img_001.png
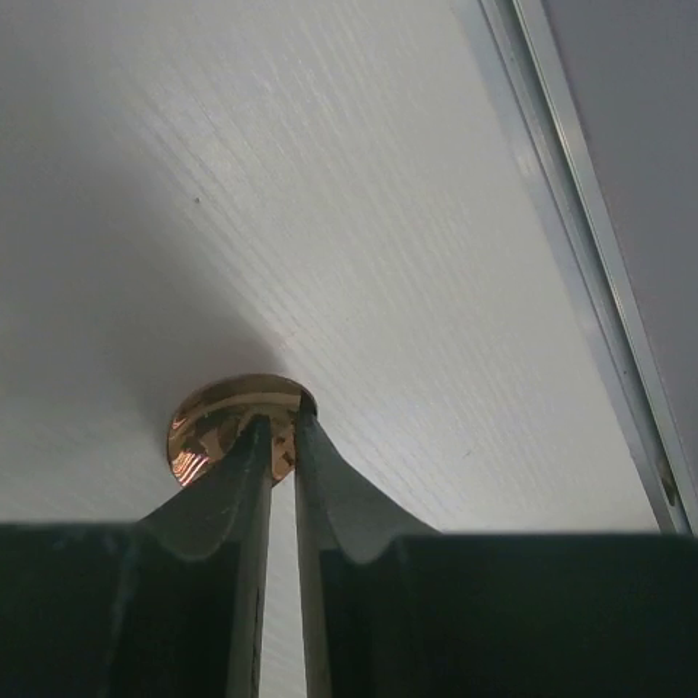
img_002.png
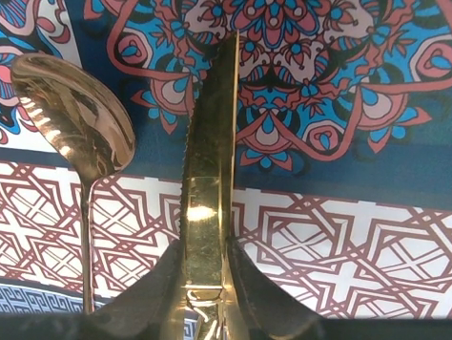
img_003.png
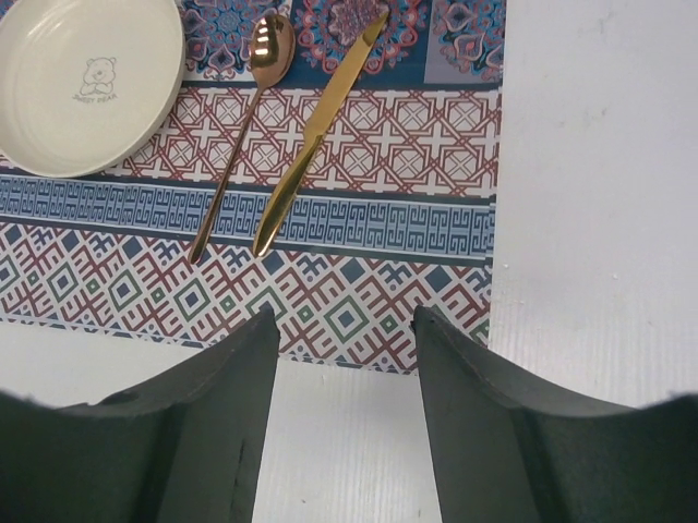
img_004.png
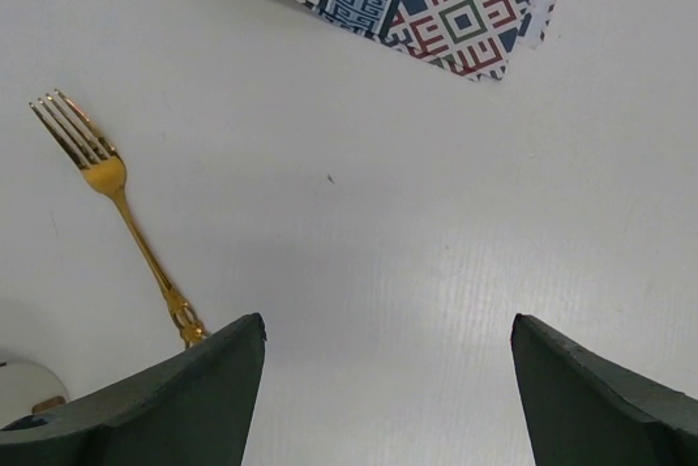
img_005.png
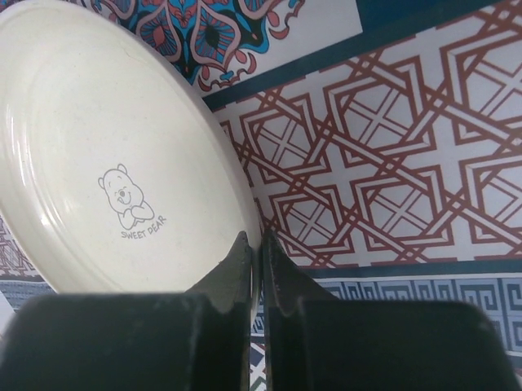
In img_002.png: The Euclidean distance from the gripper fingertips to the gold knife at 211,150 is 2 in.
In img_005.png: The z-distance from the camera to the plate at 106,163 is 7 in.
